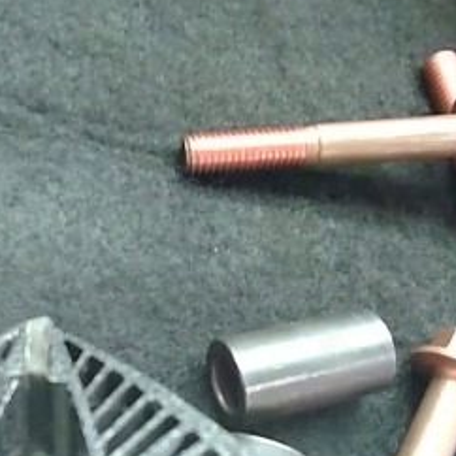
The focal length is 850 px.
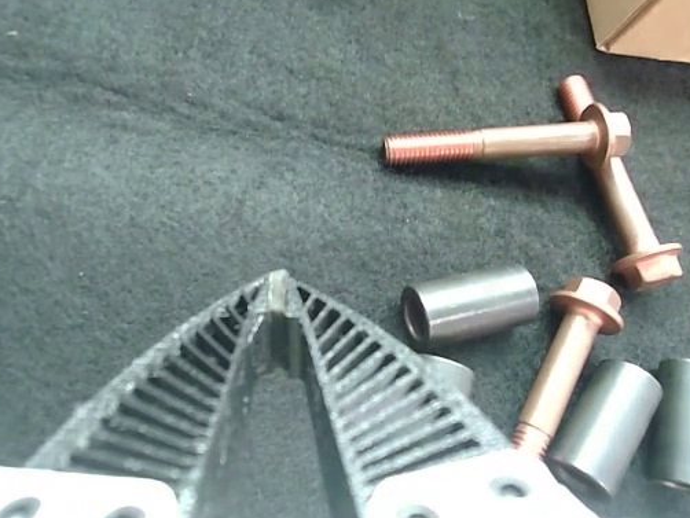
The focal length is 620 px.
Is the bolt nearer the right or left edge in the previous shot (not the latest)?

right

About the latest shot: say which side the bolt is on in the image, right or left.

right

